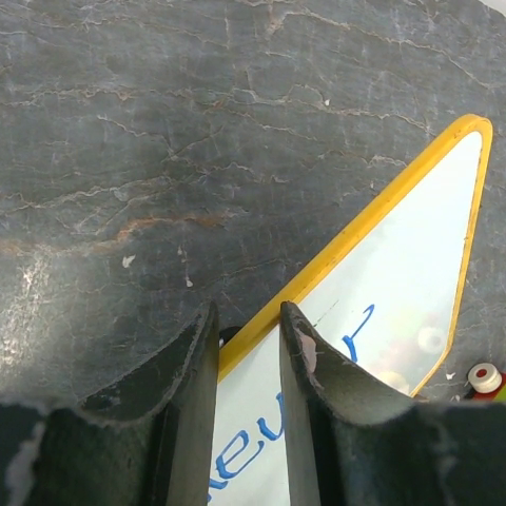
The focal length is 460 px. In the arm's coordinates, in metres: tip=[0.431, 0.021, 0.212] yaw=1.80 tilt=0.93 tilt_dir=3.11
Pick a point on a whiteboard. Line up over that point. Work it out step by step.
Whiteboard: pixel (378, 287)
Spot straight below the gripper: (247, 311)
Gap right in the image ≈ 0.069 m
Gap up in the image ≈ 0.004 m
Image right, in the arm's axes = (cos(yaw), sin(yaw)) = (cos(1.80), sin(1.80)) = (-0.227, 0.974)
Image up, in the arm's axes = (-sin(yaw), cos(yaw)) = (-0.974, -0.227)
Move = gap right × image right + gap up × image up = 0.069 × (-0.227, 0.974) + 0.004 × (-0.974, -0.227) = (-0.020, 0.066) m
Goal = tip + move = (0.431, 0.021) + (-0.020, 0.066) = (0.411, 0.087) m
Length of the move = √((-0.020)² + 0.066²) = 0.069 m
Lined up before moving (within 0.02 m)? 0.069 ≥ 0.02, so no
